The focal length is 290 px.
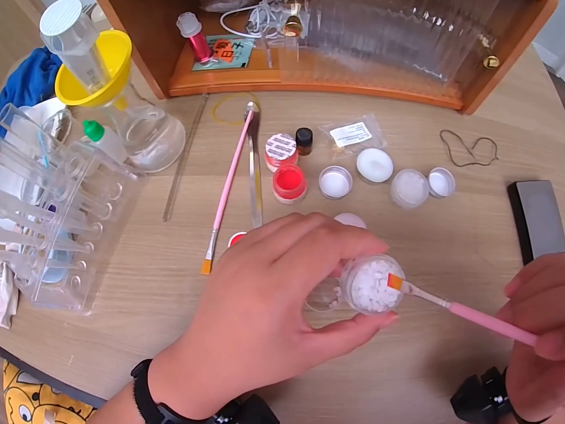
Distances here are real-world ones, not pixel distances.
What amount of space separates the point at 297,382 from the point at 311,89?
0.285 meters

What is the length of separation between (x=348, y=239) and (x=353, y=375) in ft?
0.496

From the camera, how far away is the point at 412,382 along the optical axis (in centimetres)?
20.7

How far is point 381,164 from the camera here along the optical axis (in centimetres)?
25.8

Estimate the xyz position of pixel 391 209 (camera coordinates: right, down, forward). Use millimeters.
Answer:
(100, -3, 255)

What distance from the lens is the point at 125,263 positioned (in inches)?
10.02

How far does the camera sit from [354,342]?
0.139 metres

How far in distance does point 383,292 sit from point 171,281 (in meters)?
0.187

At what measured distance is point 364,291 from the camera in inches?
5.84

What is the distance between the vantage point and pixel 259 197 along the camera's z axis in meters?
0.264

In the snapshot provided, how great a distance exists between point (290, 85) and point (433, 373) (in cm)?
31.5

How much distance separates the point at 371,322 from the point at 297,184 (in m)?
0.139

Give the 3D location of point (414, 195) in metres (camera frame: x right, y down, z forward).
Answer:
(0.117, -0.016, 0.241)

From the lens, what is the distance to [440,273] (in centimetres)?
23.4

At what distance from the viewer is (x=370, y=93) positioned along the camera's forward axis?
0.284 meters

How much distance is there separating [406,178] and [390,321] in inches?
5.82

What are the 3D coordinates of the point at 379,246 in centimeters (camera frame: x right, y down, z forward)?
(5.1, 1.8, 14.7)

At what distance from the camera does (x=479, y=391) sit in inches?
6.15
